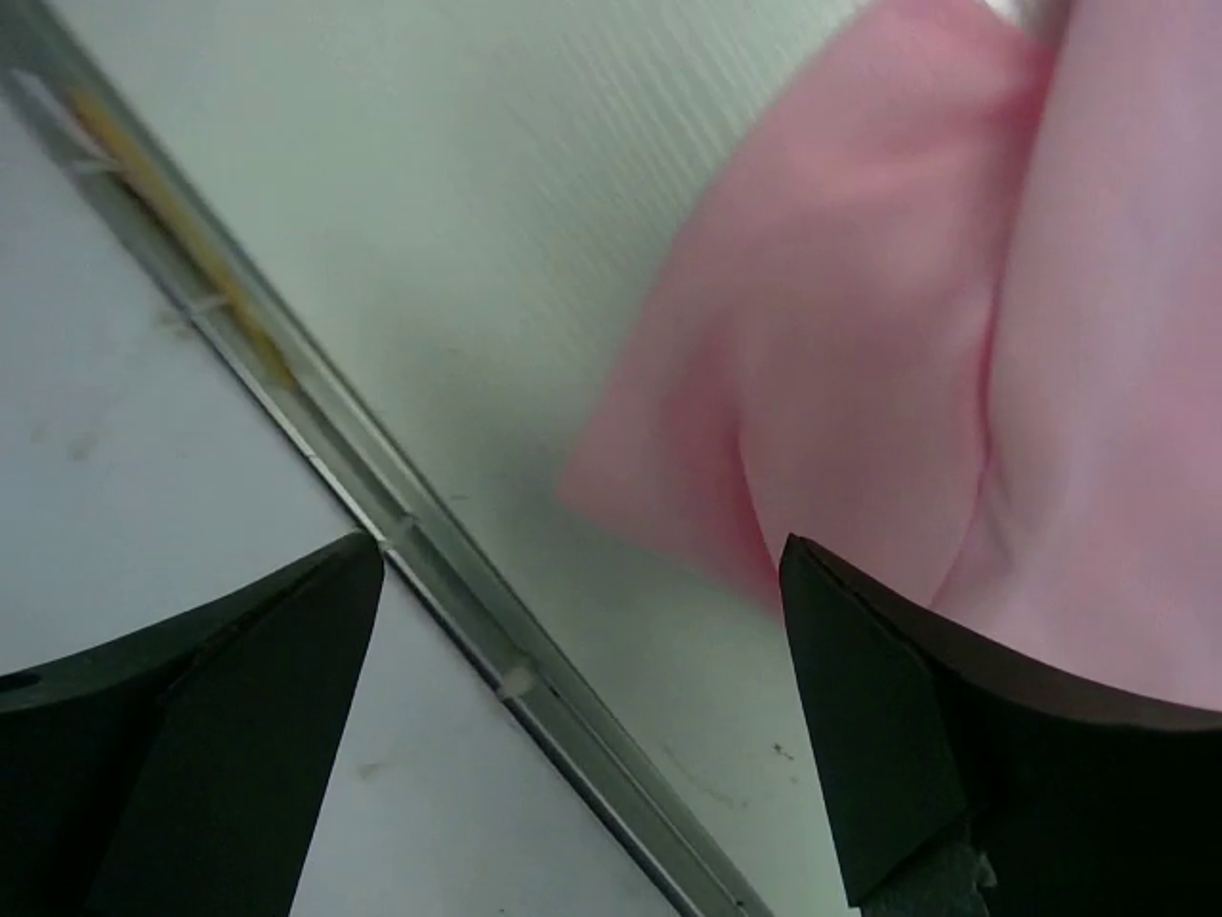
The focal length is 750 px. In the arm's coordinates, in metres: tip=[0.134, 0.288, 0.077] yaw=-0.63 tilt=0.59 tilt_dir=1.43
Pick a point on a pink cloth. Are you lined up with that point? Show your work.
Pink cloth: at (923, 348)
Spot straight below the gripper: (659, 448)
Gap right in the picture ≈ 0.063 m
Gap up in the picture ≈ 0.032 m
Picture right, in the arm's axes = (cos(yaw), sin(yaw)) = (cos(-0.63), sin(-0.63)) = (0.808, -0.589)
Picture up, in the arm's axes = (-sin(yaw), cos(yaw)) = (0.589, 0.808)
Move = gap right × picture right + gap up × picture up = 0.063 × (0.808, -0.589) + 0.032 × (0.589, 0.808) = (0.070, -0.011) m
Goal = tip + move = (0.134, 0.288) + (0.070, -0.011) = (0.204, 0.277) m
Length of the move = √(0.070² + (-0.011)²) = 0.071 m
Lined up (within 0.02 m)? 0.071 ≥ 0.02, so no
